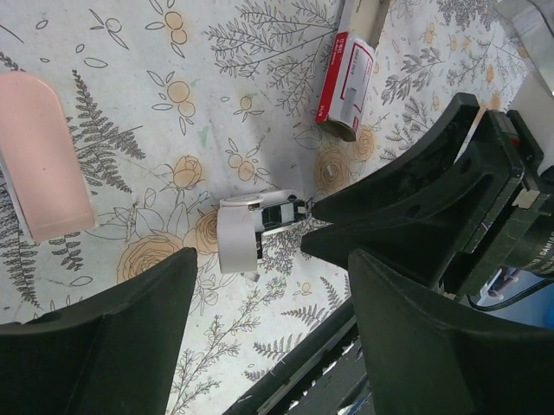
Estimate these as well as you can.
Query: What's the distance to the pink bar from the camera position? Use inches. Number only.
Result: 4.7
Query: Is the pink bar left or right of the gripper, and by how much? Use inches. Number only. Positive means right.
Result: -3.2
